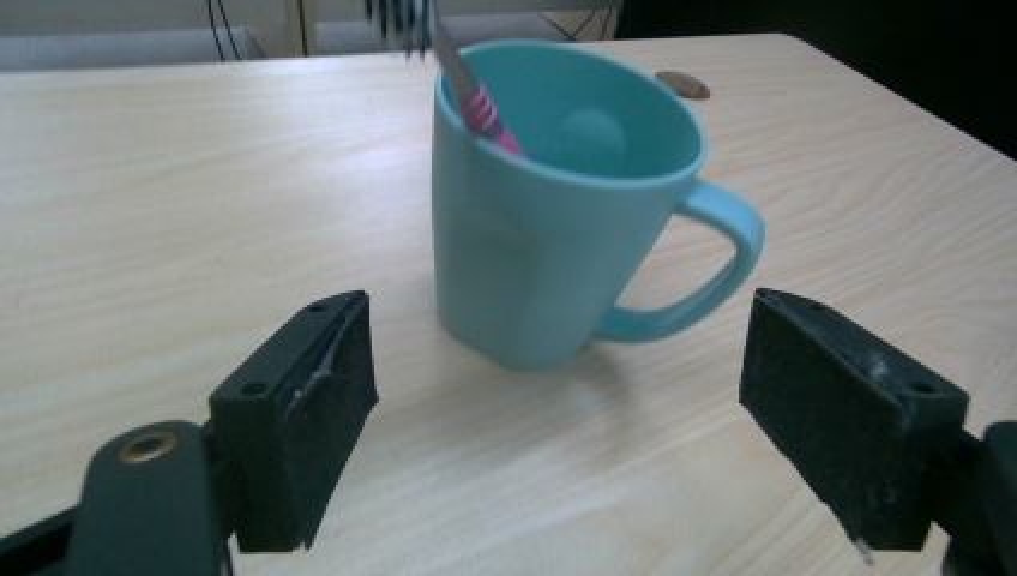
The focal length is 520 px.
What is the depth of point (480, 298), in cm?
18.7
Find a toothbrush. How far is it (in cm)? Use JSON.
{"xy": [464, 82], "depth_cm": 13.0}
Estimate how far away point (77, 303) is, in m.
0.197
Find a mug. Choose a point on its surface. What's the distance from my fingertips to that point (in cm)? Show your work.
Where the fingertips would meet: pixel (553, 322), depth ≈ 11.4 cm
Mug: pixel (564, 205), depth ≈ 14.4 cm
Ahead = object depth - fingertip depth = 14.4 - 11.4 = 3.0 cm
Right of the fingertips ≈ 0.6 cm
Down from the fingertips ≈ -3.1 cm
Straight-line distance = √(ahead² + right² + down²) = √(3.0² + 0.6² + (-3.1)²) = 4.4 cm
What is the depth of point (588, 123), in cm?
20.9
